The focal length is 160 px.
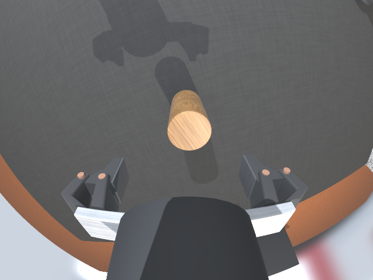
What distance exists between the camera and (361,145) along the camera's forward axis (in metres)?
0.269

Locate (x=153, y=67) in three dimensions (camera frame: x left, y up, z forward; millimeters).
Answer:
(41, 90, 187)

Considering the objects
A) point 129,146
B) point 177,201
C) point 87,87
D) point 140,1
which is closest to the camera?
point 177,201

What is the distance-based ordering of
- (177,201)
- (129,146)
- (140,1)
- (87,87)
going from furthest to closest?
(129,146) → (87,87) → (140,1) → (177,201)

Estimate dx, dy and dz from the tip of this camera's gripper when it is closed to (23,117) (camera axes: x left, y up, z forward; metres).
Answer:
(0.313, 0.063, 0.096)

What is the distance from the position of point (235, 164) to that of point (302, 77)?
0.183 m

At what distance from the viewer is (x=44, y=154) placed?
24.7 cm

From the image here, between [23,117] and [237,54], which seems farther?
[23,117]

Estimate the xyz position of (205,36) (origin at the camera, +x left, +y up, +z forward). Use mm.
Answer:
(-22, 125, 169)

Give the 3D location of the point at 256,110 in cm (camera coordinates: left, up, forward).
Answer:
(-10.2, 4.3, 22.0)

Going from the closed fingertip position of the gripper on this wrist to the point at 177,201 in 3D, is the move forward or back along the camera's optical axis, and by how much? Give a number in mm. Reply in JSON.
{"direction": "back", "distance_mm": 59}

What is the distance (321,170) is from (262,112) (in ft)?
0.851

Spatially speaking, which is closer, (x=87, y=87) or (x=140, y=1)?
(x=140, y=1)

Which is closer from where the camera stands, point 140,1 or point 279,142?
point 140,1

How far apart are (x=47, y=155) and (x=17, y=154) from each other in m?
0.129

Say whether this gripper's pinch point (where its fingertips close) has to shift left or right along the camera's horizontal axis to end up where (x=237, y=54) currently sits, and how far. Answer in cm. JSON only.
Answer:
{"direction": "right", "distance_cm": 6.6}

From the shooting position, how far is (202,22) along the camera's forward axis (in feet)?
0.525

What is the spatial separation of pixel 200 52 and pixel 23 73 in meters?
0.298

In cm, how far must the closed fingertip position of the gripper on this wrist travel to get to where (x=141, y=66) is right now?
14.6

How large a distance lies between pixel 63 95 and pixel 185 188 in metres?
0.264

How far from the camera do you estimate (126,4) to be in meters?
0.141

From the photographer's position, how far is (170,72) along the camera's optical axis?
0.191m

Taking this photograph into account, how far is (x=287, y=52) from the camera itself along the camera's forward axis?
0.175 m

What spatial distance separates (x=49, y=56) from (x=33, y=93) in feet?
0.247

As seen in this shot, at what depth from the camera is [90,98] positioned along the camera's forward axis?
0.660 ft

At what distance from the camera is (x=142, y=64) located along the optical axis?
184mm

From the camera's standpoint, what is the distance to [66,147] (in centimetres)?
24.1
